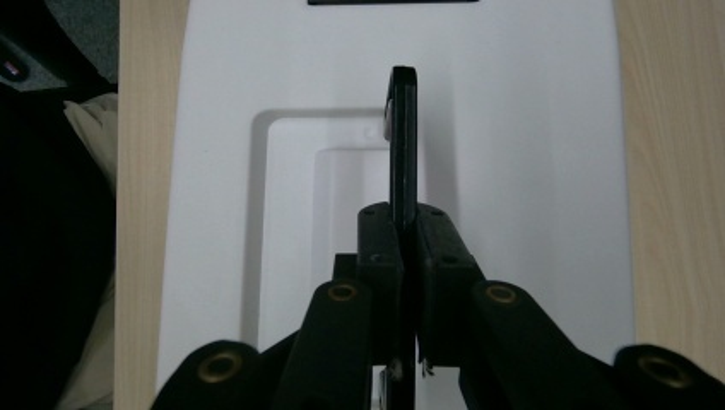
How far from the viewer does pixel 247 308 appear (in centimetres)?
13.1

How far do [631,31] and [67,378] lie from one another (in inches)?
26.55

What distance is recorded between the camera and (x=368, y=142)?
0.130 meters

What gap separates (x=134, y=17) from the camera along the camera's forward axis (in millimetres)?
361

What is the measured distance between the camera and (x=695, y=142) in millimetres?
345

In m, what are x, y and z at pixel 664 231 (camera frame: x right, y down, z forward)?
(0.277, 0.025, 0.338)

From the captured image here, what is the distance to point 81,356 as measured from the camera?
1.314 feet

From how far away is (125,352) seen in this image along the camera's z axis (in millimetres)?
328

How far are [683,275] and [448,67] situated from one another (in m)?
0.353

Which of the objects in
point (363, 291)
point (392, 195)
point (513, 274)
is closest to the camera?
point (363, 291)

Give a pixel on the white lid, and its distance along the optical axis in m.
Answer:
(512,171), 0.121 m

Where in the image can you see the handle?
[404,146]

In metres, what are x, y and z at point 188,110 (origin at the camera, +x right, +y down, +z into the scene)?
(-0.065, -0.036, 0.140)

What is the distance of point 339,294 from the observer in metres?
0.071

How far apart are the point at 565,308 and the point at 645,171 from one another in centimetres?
31.1

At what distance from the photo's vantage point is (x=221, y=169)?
0.445 feet

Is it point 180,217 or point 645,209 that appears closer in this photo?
point 180,217

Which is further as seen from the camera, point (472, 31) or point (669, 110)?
point (669, 110)

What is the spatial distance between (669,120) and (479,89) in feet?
1.104
